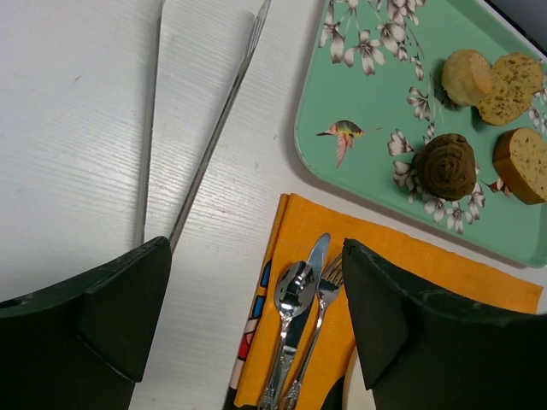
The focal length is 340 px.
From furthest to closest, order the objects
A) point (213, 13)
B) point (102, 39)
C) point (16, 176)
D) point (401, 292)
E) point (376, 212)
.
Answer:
point (376, 212)
point (213, 13)
point (102, 39)
point (16, 176)
point (401, 292)

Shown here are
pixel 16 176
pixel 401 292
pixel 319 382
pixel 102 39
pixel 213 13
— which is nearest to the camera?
pixel 401 292

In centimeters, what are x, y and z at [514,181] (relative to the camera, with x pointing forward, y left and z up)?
(44.8, -33.5, 3.6)

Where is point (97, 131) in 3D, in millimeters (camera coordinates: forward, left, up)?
(247, 126, 57)

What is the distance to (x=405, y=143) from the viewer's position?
38.0 centimetres

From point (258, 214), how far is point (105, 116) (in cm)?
14.4

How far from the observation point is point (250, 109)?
30.1cm

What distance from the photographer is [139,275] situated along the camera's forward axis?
0.371ft

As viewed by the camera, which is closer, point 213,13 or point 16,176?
point 16,176

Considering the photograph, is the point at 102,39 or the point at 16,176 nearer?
the point at 16,176

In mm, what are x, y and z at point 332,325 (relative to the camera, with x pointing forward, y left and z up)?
(324, -64, -113)

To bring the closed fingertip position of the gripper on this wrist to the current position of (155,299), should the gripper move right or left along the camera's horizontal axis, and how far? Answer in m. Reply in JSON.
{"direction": "left", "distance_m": 0.038}

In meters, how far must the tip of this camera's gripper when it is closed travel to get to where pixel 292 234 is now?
0.16

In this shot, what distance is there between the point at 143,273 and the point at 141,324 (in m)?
0.02

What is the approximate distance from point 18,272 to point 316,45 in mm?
316

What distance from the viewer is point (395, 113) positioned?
376 mm

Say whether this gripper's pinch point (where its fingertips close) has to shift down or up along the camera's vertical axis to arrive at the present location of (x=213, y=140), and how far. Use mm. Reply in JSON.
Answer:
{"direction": "up", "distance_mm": 74}

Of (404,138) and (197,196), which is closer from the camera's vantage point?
(197,196)

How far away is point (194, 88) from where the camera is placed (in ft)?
0.92

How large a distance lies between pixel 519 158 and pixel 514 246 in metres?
0.12

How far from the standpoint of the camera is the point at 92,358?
0.275ft

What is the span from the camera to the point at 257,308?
290mm

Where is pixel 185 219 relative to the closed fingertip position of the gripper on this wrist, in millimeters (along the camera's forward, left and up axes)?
(122, 60, 8)

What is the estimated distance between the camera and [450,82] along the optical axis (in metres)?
0.39

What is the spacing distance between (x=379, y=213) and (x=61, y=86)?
309 mm

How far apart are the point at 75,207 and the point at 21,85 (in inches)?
3.56

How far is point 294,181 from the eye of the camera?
0.32 m
